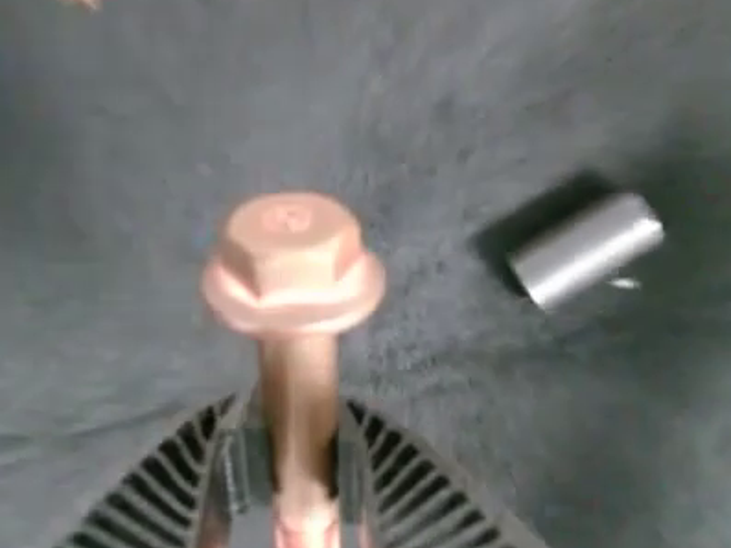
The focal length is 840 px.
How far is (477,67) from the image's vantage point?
7.70 inches

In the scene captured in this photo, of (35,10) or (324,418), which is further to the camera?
(35,10)

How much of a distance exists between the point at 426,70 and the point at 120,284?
0.091 metres

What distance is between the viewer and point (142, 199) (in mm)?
203

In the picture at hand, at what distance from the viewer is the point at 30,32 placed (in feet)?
0.629

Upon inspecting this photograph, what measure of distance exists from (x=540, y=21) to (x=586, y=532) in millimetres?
137

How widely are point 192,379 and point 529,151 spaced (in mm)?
103

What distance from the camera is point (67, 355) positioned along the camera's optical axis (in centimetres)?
21.3

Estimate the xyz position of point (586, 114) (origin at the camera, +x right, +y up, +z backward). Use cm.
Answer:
(5.2, 3.7, -20.0)

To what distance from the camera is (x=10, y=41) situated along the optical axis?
19.2 cm

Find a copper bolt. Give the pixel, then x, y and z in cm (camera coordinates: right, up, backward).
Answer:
(291, 280), at (-0.9, -0.1, -10.4)

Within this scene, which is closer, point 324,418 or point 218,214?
point 324,418

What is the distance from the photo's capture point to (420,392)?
219mm

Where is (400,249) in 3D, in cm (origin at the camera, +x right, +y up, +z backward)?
(0.9, 0.6, -20.8)

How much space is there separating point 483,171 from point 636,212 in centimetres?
3.7

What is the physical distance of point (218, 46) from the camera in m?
0.193

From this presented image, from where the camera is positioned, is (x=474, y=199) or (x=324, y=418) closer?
(x=324, y=418)

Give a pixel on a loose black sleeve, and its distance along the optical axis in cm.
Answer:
(580, 245), 20.0 cm

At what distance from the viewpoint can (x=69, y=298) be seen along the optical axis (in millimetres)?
210
